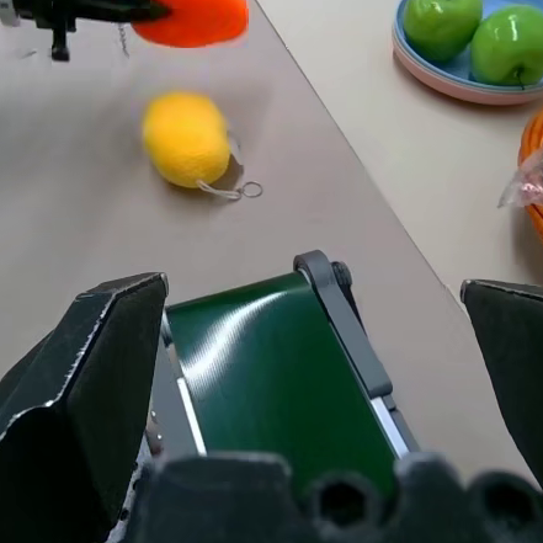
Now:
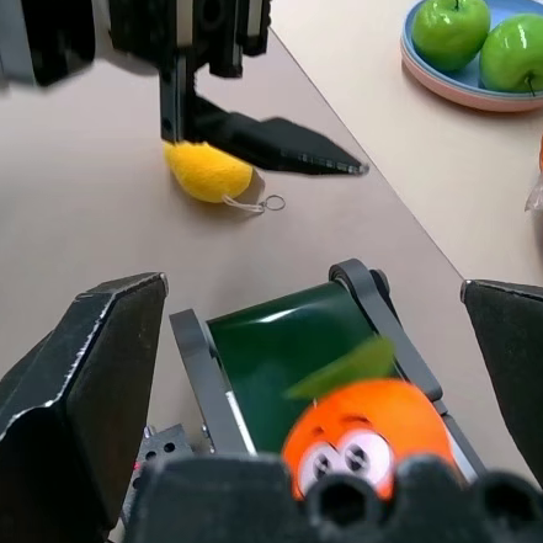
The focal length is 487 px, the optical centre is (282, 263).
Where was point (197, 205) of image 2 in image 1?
[173, 189]
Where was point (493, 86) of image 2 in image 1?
[482, 79]
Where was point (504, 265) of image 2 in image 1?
[477, 261]
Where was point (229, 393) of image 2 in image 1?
[180, 380]
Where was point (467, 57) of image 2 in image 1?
[457, 47]
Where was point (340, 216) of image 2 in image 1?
[316, 205]
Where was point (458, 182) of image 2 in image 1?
[439, 176]
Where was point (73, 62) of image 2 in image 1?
moved
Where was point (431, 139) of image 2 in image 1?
[416, 131]
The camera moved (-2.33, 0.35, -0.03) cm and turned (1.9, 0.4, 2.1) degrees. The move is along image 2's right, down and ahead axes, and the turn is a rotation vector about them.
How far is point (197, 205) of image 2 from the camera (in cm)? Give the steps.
Match in image 1: (173, 189)
Lens distortion: small
Corrected for the turn = (173, 189) rotated by (-1.9, -0.4, -2.1) degrees = (168, 209)
Shift in x = 168 - 197 = -29 px
Pixels from centre = 168 - 282 = -114 px
Depth = (focal length * move right - pixels from centre * move ahead) / shift = (487 * (-2.33) - (-114) * (-0.03)) / (-29) = (-1134.71 - 3.42) / (-29) = -1138.13 / (-29) = 39.2 cm
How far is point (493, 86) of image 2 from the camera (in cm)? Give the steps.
Match in image 1: (482, 79)
Lens distortion: small
Corrected for the turn = (482, 79) rotated by (-1.9, -0.4, -2.1) degrees = (469, 91)
Shift in x = 469 - 493 = -24 px
Pixels from centre = 469 - 282 = 187 px
Depth = (focal length * move right - pixels from centre * move ahead) / shift = (487 * (-2.33) - 187 * (-0.03)) / (-24) = (-1134.71 - (-5.61)) / (-24) = -1129.1 / (-24) = 47.0 cm
